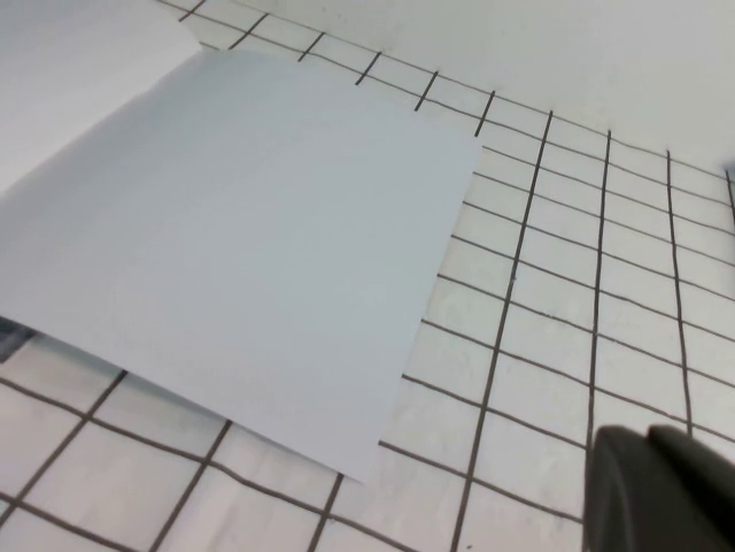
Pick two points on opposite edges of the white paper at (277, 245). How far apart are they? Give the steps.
True size ≈ 20.9 cm
Edges: (67, 149), (422, 312)
Apparent size = √((422 - 67)² + (312 - 149)²) = 391 px
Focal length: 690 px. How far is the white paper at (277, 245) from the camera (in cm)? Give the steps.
Distance = focal length × true size / apparent size = 690 × 20.9 / 391 = 36.9 cm
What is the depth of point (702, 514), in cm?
8.8
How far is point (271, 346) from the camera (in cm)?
30.6
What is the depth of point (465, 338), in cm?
34.6
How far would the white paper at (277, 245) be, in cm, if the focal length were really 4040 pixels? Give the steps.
Distance = focal length × true size / apparent size = 4040 × 20.9 / 391 = 215.9 cm
